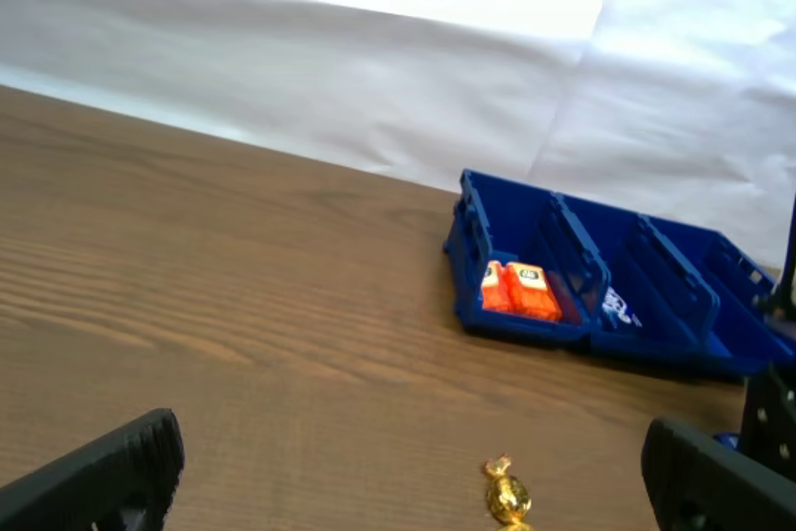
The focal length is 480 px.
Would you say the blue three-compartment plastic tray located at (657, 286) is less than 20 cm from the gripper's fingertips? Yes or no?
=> no
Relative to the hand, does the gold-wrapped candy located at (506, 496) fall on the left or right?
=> right
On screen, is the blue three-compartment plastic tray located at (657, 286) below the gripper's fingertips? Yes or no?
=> no
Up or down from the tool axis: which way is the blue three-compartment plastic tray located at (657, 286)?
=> down
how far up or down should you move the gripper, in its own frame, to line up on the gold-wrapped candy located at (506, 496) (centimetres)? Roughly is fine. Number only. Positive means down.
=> 16
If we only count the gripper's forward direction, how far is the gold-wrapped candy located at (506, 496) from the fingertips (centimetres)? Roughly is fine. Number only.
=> 12
